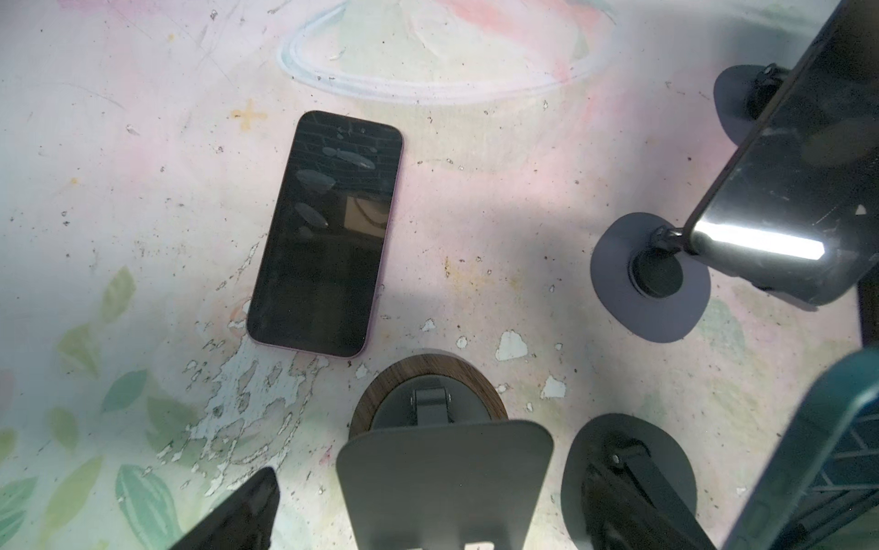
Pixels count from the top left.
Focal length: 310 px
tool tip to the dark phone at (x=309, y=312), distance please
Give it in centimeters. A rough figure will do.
12
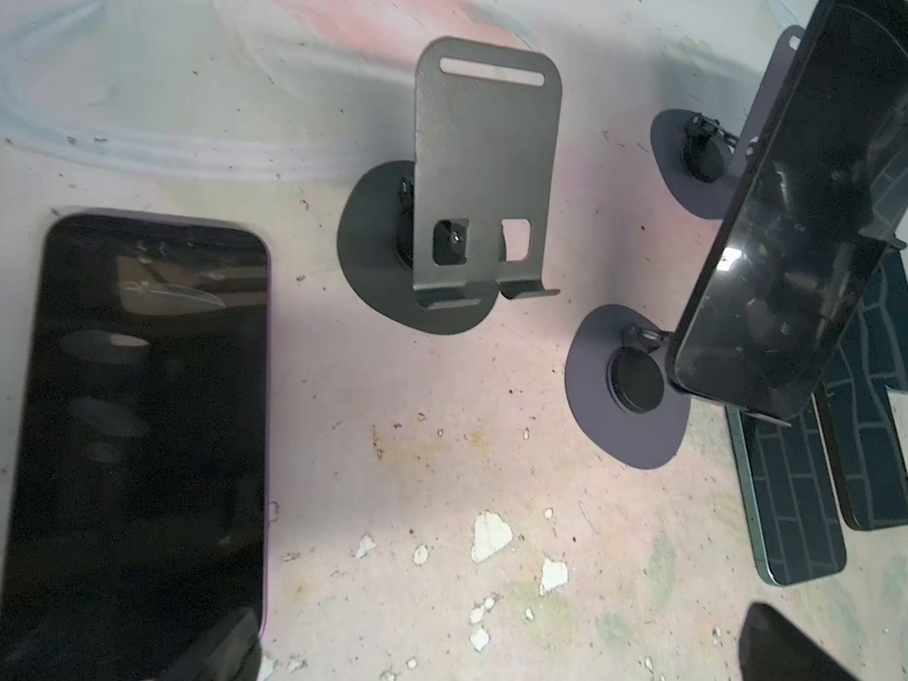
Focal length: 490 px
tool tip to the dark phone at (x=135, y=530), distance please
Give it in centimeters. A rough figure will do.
14
